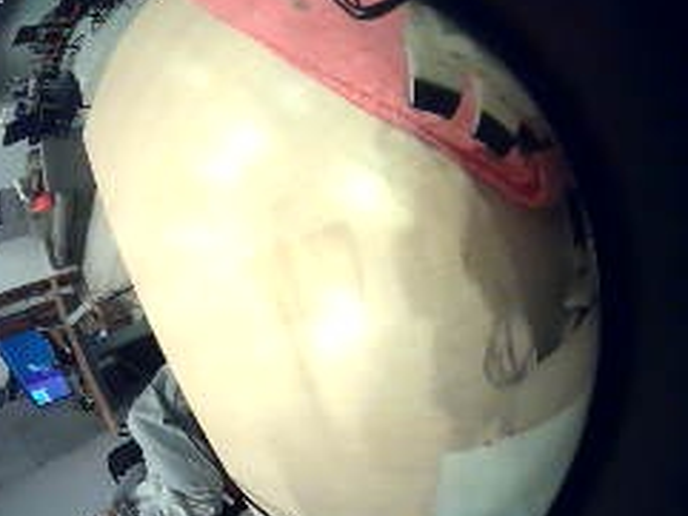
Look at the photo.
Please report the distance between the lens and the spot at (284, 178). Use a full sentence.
Measured from the camera, the spot at (284, 178) is 4.7 inches away.
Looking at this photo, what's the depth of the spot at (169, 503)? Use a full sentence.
Looking through the camera, the spot at (169, 503) is about 10.6 inches away.
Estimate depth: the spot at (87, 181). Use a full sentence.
The scene depth at the spot at (87, 181) is 46.2 inches.
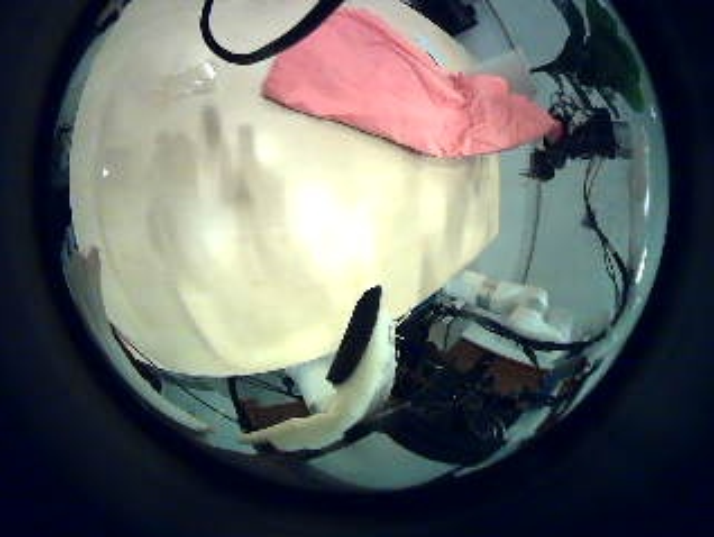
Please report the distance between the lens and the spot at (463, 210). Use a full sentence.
Measured from the camera, the spot at (463, 210) is 15.4 inches away.
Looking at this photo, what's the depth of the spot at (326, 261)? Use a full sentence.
Looking through the camera, the spot at (326, 261) is about 9.6 inches away.
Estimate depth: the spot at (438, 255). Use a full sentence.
The scene depth at the spot at (438, 255) is 15.3 inches.
